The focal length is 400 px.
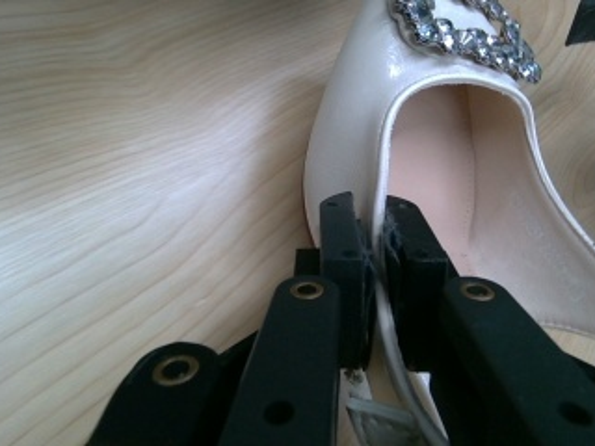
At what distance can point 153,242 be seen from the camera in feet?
0.441

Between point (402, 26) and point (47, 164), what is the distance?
0.116 m

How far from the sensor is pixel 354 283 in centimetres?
8.0

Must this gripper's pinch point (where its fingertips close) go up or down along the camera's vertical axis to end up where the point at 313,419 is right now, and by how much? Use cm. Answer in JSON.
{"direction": "down", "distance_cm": 1.7}

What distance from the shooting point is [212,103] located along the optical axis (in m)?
0.157

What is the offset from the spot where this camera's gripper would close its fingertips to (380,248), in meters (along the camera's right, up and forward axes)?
(0.001, 0.001, -0.018)

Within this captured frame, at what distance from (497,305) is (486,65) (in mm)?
90

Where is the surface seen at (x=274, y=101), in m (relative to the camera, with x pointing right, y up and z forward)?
(-0.009, 0.051, 0.169)

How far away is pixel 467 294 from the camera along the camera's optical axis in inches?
2.76

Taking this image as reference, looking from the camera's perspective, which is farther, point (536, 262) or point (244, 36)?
point (244, 36)

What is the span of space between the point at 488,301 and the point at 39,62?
0.150 metres

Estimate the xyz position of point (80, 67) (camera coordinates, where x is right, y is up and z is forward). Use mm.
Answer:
(-73, 52, 140)

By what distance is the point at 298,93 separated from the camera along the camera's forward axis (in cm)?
17.5

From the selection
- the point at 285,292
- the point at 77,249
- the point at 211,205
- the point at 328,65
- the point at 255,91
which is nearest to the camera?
the point at 285,292

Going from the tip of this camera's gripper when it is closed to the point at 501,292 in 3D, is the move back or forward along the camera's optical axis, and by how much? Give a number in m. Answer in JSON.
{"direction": "back", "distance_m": 0.041}

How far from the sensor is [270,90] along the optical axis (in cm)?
17.0

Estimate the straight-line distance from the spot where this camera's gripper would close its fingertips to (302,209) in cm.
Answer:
5.3

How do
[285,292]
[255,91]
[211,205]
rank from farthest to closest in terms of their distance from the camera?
[255,91]
[211,205]
[285,292]

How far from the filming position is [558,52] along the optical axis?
28.8 cm

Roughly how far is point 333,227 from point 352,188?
25 mm

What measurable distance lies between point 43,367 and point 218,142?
90mm

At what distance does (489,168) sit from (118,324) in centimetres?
14.8

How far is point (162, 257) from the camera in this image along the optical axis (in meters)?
0.135

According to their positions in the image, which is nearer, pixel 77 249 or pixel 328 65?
pixel 77 249

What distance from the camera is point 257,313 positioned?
142 millimetres

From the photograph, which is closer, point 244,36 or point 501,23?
point 501,23

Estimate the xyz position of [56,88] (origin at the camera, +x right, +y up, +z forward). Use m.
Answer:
(-0.078, 0.044, 0.135)
